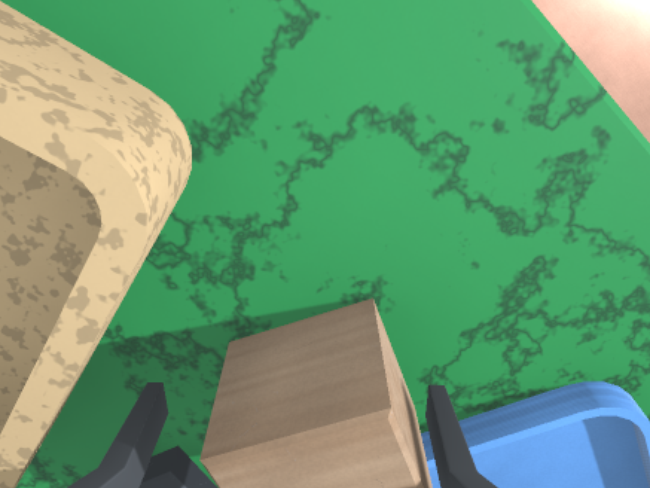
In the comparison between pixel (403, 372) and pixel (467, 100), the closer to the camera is pixel (467, 100).
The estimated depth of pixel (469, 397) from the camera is 15.8 cm.
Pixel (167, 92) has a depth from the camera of 11.5 cm.
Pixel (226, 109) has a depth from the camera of 11.7 cm.
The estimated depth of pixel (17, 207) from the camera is 12.4 cm.
